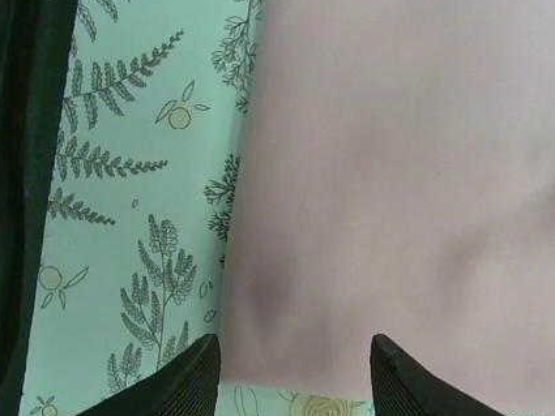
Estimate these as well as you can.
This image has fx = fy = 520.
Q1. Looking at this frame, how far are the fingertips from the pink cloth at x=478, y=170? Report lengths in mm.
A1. 104 mm.

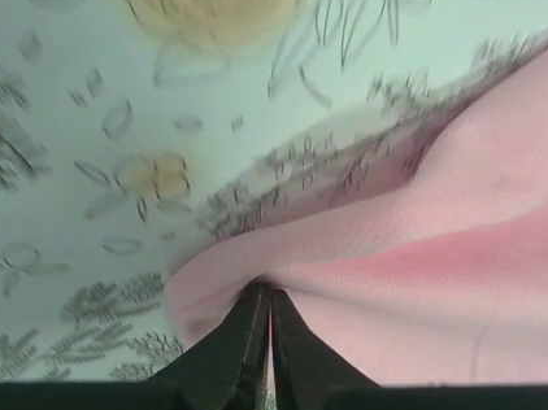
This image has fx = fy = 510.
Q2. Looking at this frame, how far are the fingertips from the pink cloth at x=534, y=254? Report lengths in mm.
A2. 82 mm.

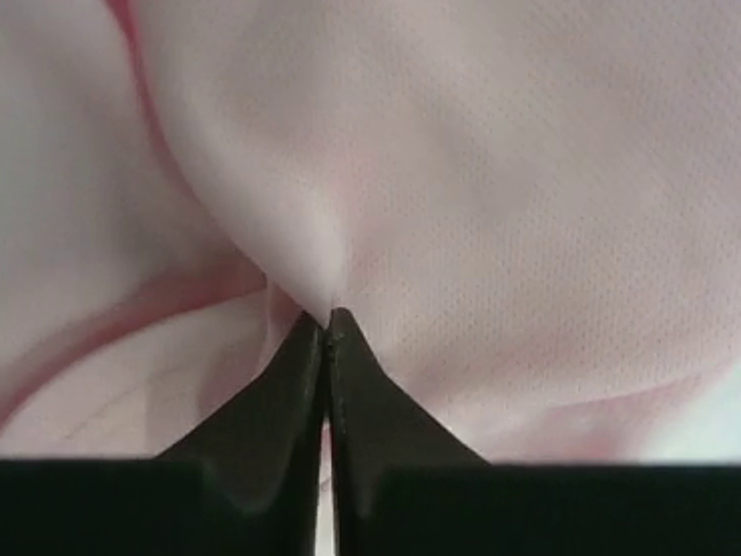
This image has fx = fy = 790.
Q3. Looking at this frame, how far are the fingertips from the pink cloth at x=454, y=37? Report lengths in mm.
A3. 59 mm.

